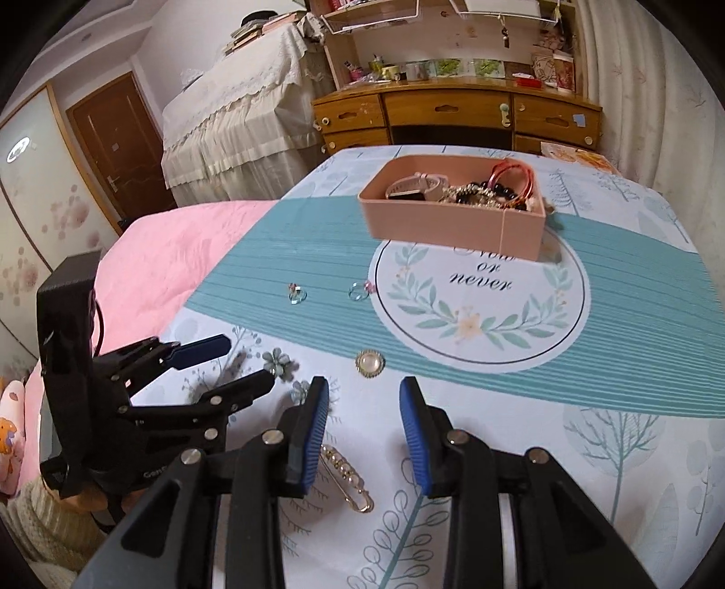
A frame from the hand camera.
The nearer to the camera, of pixel (167, 248) and pixel (241, 178), is pixel (167, 248).
The nearer to the camera, of pixel (150, 422) and pixel (281, 137), is pixel (150, 422).
The nearer to the camera, of pixel (272, 389) and pixel (326, 516), is pixel (326, 516).
The camera is separated from pixel (513, 219) by 19.6 centimetres.
In the real scene, pixel (281, 137) and pixel (167, 248) are separated by 73.5 centimetres, point to point.
